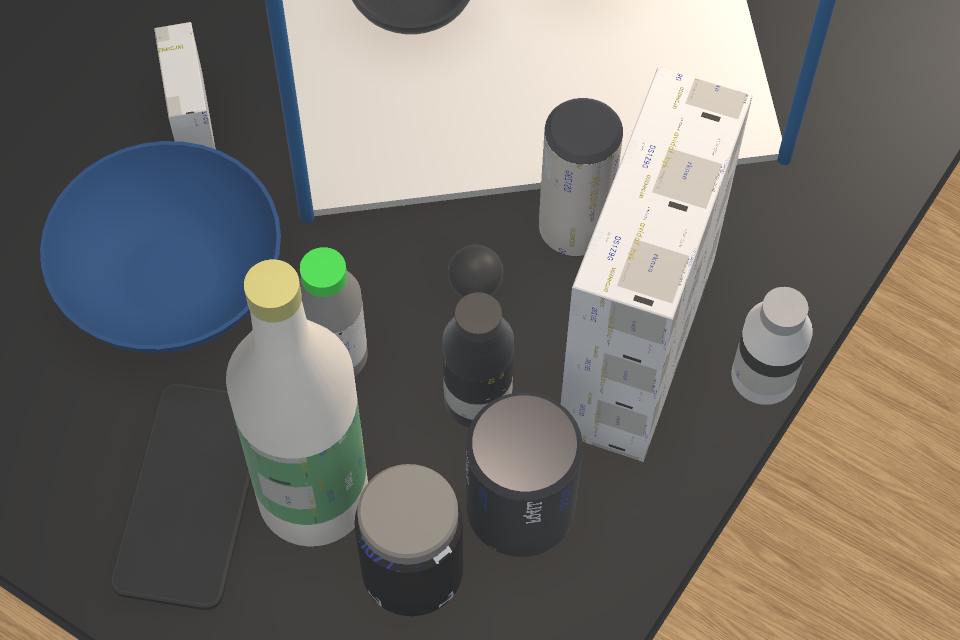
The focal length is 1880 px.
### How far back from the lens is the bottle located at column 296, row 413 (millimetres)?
1092 mm

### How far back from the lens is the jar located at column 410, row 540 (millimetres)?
1151 mm

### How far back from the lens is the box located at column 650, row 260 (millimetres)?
1123 mm

